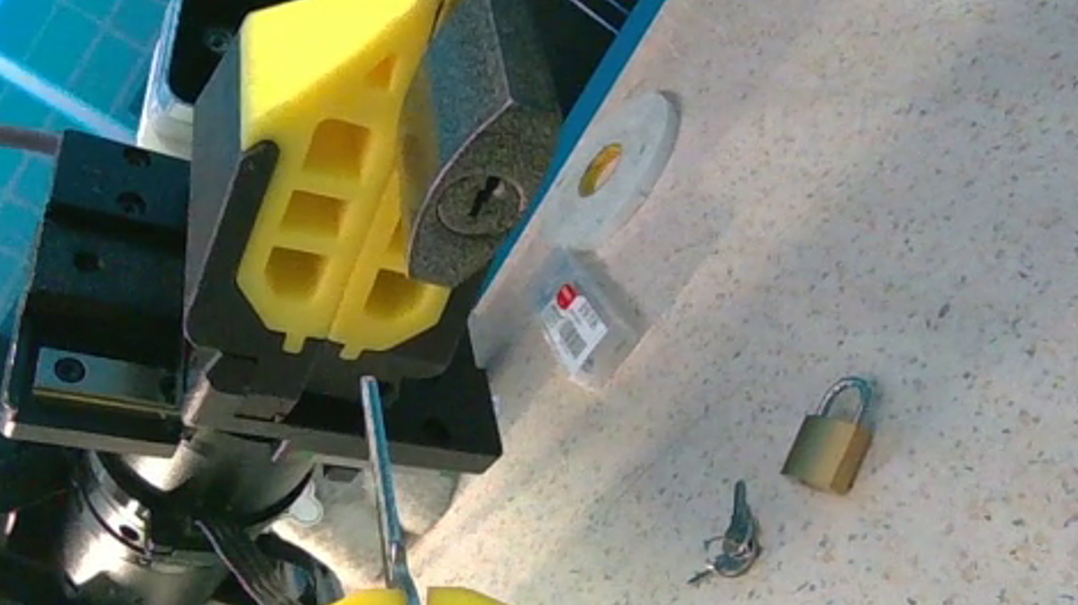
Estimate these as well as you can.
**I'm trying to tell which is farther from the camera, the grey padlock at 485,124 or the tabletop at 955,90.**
The tabletop.

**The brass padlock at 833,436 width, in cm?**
About 2.2 cm.

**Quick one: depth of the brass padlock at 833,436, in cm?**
About 30.8 cm.

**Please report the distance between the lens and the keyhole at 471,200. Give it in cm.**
About 11.5 cm.

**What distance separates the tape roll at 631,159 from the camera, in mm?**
About 562 mm.

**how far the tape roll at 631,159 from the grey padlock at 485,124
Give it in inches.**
About 18.9 in.

